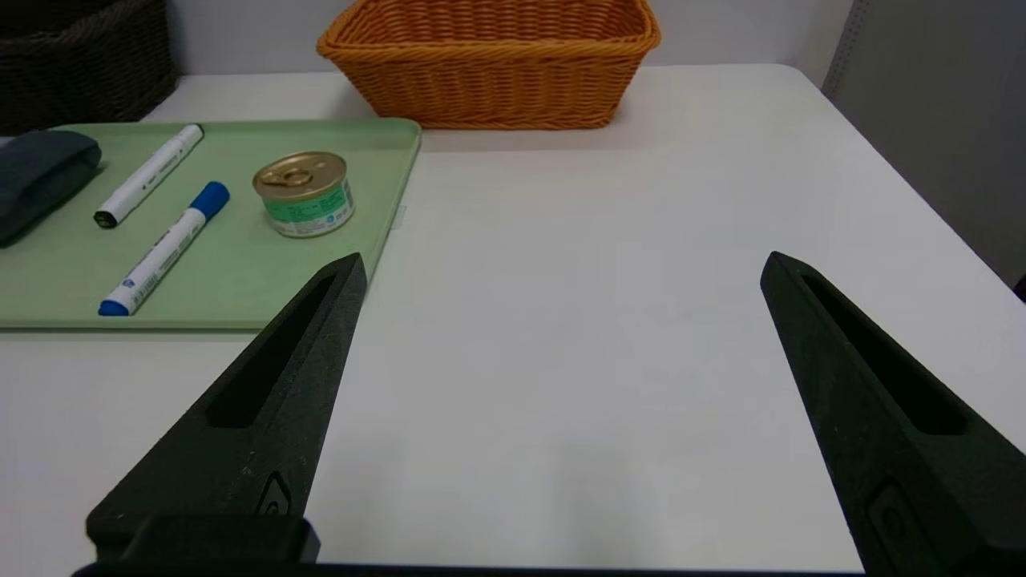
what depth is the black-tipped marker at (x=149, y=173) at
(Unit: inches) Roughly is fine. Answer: About 17 inches.
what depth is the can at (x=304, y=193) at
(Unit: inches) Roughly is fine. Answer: About 14 inches.
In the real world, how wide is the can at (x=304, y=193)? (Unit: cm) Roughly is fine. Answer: 6 centimeters, roughly.
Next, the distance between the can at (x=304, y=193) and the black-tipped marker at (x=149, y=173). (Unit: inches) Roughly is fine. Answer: Around 7 inches.
